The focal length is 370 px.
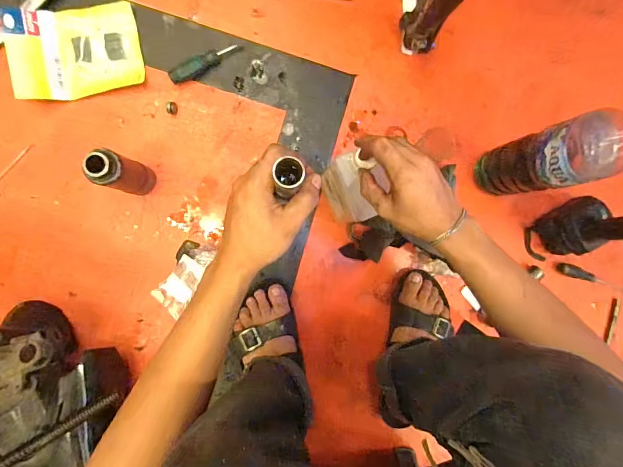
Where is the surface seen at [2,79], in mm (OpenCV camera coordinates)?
(-499, -250, 608)

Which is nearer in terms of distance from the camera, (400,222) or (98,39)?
(400,222)

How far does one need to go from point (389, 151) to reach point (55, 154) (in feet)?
1.92

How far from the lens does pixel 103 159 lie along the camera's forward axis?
1.644ft

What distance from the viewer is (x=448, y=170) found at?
0.65 meters

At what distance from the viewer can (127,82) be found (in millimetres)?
642

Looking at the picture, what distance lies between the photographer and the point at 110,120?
0.64 meters

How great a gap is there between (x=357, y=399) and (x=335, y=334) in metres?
0.12

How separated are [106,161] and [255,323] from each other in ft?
1.08

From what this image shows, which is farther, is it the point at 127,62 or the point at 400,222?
the point at 127,62

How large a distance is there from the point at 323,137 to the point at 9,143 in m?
0.53

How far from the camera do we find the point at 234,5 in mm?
648

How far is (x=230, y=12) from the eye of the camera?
0.65m

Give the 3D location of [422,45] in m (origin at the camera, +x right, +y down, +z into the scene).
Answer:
(0.195, -0.327, 0.617)

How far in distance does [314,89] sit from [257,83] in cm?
10.6

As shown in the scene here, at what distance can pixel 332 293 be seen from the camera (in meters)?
0.68

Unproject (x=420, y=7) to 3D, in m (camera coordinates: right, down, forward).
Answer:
(0.183, -0.377, 0.591)

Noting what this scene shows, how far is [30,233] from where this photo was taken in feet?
2.12

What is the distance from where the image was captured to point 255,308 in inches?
24.61

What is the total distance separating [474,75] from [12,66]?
79.5 centimetres
